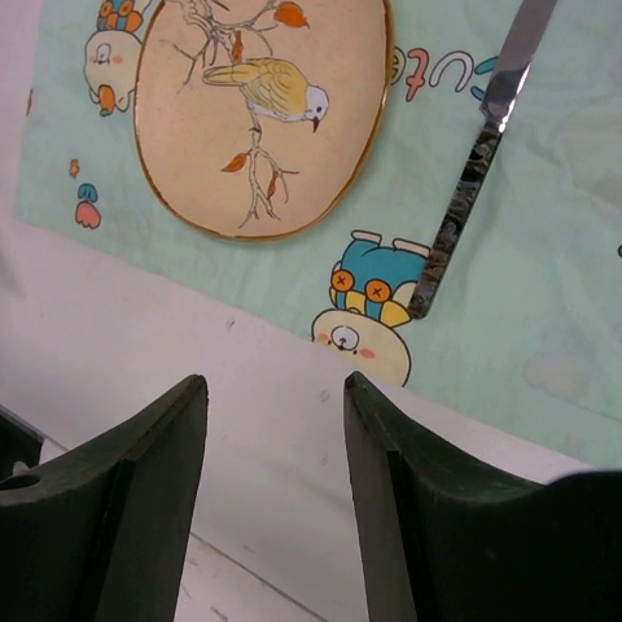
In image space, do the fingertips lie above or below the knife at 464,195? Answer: Below.
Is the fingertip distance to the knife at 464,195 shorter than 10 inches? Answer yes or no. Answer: Yes.
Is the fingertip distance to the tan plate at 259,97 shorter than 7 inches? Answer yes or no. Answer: No.
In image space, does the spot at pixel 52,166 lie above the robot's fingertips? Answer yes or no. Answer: Yes.
